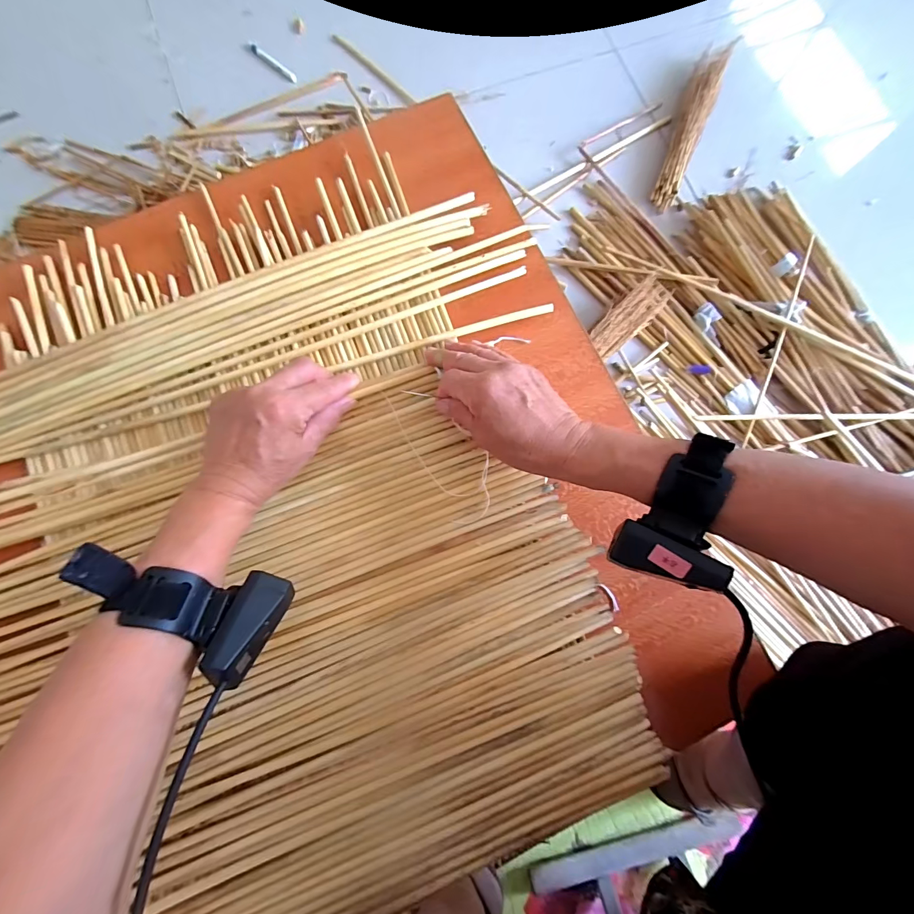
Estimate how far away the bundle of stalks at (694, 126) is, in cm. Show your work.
Edges: (724, 46), (657, 211)
True size ≈ 30.9 cm
Apparent size = √((724 - 657)² + (211 - 46)²) = 178 px
Focal length ≈ 400 px
Distance from the camera = focal length × true size / apparent size = 400 × 30.9 / 178 = 69.4 cm
